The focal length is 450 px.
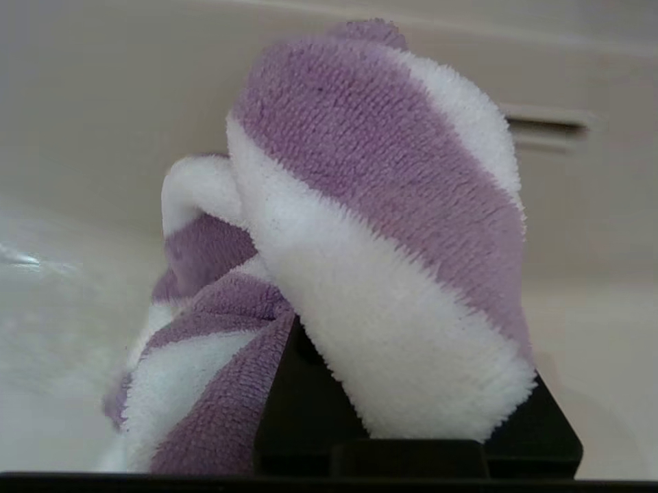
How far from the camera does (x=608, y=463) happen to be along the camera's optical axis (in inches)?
7.59

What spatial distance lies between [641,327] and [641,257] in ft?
0.120

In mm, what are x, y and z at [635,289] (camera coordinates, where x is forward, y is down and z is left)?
(221, 22, -158)

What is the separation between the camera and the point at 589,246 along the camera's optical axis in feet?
0.738

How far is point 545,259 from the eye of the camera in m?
0.226

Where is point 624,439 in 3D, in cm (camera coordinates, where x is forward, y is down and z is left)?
(19.6, 8.9, -13.6)

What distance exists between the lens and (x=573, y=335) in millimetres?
215

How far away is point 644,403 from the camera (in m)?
0.202

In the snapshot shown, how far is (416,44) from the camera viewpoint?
0.516ft

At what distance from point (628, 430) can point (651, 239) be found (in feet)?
0.318

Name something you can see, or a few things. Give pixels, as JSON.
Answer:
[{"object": "striped towel", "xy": [373, 226]}]

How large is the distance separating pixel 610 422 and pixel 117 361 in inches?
8.90

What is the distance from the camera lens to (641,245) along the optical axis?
0.224m

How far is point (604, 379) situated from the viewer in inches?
8.15
